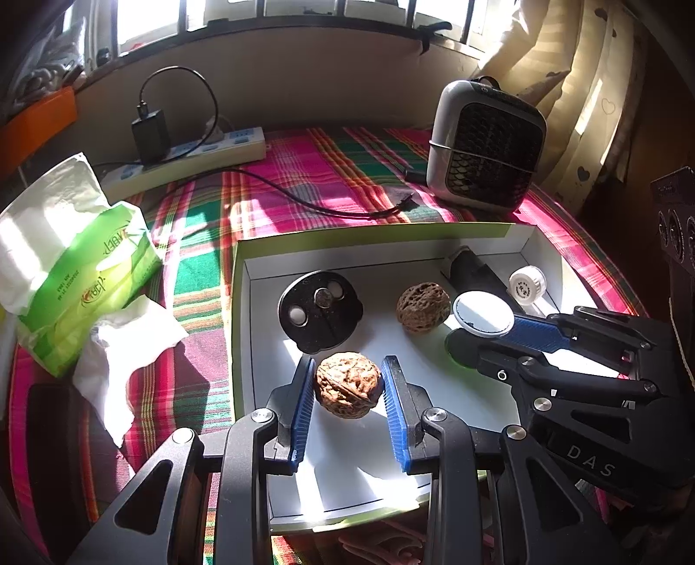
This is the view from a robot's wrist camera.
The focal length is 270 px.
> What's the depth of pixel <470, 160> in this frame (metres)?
0.206 metres
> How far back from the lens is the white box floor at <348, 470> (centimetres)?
10.6 centimetres
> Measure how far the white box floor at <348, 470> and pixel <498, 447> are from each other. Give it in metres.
0.072 metres
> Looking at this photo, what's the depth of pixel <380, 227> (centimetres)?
16.1 centimetres
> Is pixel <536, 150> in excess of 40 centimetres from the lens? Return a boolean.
False
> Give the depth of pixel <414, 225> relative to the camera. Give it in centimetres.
16.5 centimetres
